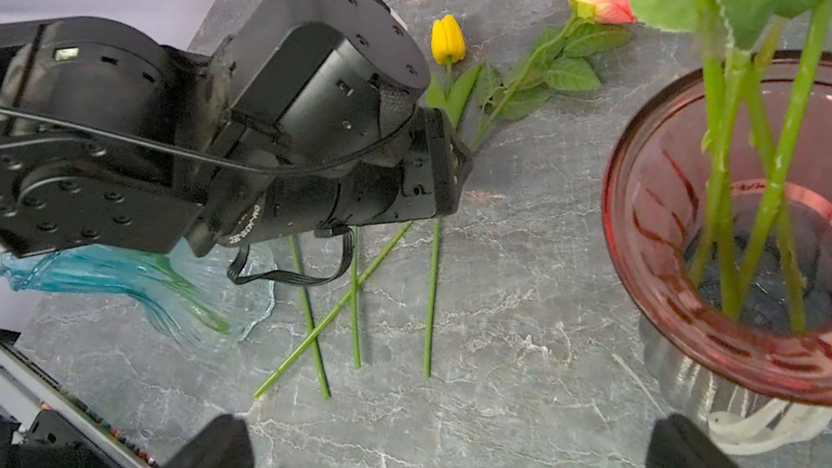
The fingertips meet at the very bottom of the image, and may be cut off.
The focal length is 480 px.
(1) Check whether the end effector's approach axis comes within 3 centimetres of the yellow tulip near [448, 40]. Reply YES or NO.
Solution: YES
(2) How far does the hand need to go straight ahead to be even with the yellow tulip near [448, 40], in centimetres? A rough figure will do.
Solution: 42 centimetres
